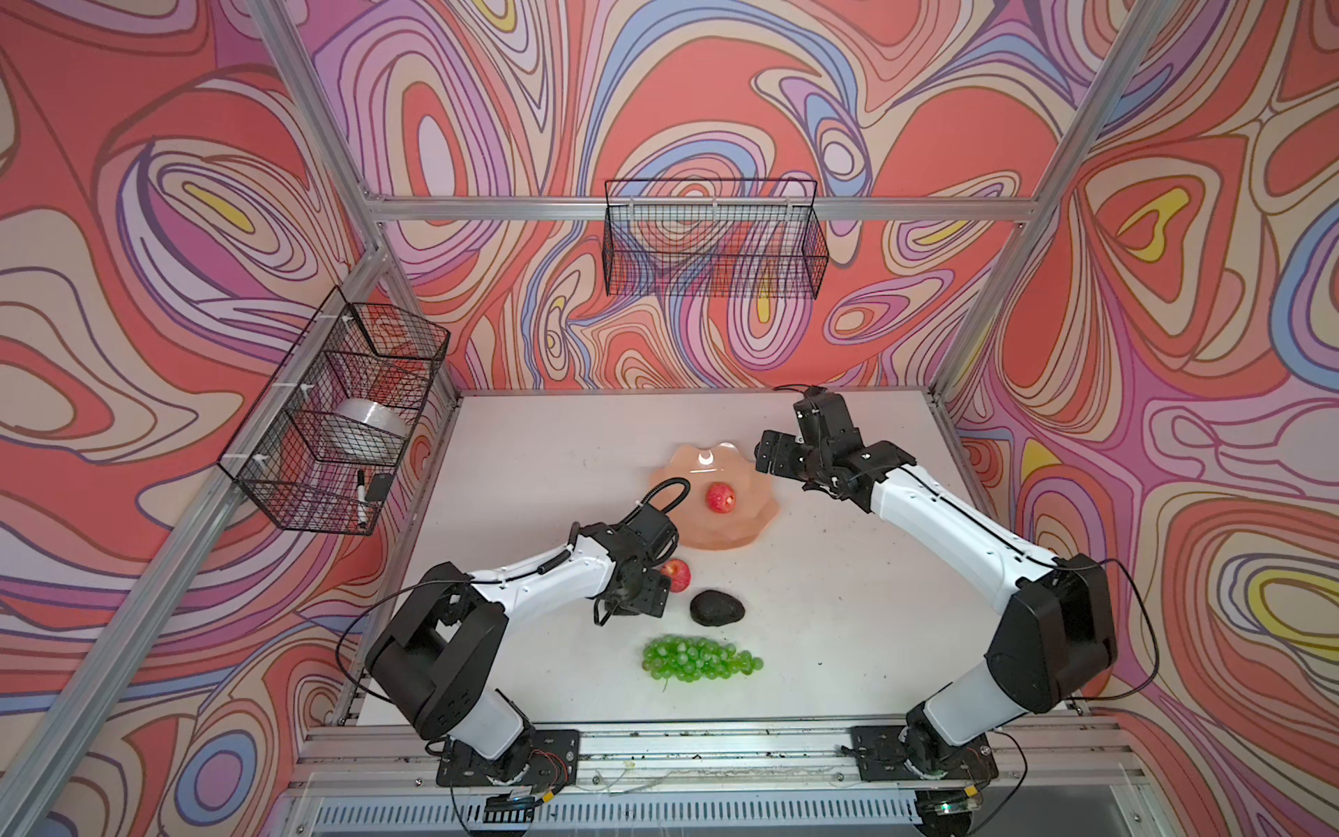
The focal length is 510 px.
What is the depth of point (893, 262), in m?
1.04
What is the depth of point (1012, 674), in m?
0.47
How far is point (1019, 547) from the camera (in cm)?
48.5
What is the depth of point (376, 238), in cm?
93.3
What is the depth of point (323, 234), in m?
0.83
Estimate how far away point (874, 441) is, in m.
1.15
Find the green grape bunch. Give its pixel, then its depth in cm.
(672, 657), 79.6 cm
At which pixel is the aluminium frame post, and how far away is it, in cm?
(1063, 169), 86.4 cm
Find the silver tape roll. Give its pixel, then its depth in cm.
(386, 417), 75.0 cm
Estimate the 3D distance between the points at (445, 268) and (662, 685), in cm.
87.2
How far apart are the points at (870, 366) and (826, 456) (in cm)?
66.6
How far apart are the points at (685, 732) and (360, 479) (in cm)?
61.9
